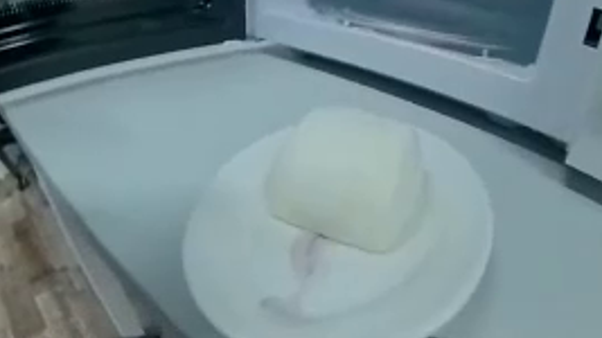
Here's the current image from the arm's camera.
Prompt: Tell me if the food at pixel (348, 179) would slide into a 0.1 m opening without touching the sides.
Response: Yes.

